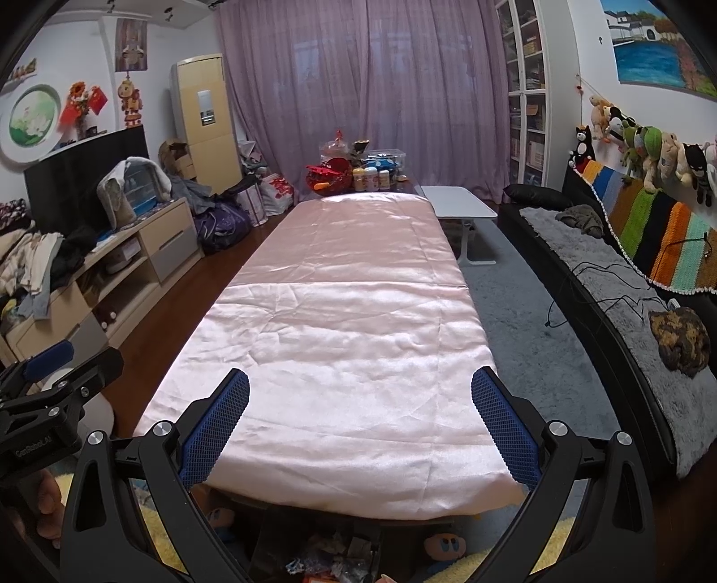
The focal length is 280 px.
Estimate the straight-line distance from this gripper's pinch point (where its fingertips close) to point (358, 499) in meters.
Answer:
0.206

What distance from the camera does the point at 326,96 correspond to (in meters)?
1.931

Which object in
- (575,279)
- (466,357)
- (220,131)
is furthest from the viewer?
(220,131)

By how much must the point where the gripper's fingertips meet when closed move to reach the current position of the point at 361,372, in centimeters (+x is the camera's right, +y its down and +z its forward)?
(0.5, 7.2, 24.6)

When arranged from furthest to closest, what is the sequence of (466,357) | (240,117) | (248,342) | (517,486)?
(240,117)
(248,342)
(466,357)
(517,486)

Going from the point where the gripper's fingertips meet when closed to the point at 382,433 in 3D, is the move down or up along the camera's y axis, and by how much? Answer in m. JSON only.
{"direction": "down", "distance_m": 0.125}

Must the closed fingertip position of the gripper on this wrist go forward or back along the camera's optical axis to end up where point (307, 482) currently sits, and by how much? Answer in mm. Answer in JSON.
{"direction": "forward", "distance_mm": 119}

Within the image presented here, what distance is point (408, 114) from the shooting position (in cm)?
194.5

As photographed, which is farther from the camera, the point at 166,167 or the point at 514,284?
the point at 166,167

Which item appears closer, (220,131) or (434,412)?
(434,412)

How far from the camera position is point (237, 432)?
0.303 m

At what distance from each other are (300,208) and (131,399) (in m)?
1.084

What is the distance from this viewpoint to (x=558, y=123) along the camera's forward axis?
1.204m

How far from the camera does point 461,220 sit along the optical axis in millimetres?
1203

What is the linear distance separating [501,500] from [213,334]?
1.721 ft

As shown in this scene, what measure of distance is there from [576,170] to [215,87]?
9.162 ft

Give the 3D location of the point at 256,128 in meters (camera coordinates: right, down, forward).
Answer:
(-0.963, -1.586, 2.145)

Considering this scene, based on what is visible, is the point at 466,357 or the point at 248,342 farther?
the point at 248,342

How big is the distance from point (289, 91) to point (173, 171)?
1213 mm

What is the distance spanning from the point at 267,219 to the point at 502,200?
6.974 feet

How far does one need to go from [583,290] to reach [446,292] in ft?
2.418

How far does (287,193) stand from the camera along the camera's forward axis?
7.794 feet

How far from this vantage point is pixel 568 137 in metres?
1.234

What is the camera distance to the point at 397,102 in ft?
6.210

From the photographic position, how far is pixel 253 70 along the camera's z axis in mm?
1756

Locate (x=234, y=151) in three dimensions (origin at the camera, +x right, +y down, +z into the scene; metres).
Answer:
(-1.066, -1.244, 1.991)

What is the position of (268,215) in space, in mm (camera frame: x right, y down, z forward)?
(-806, -720, 2329)
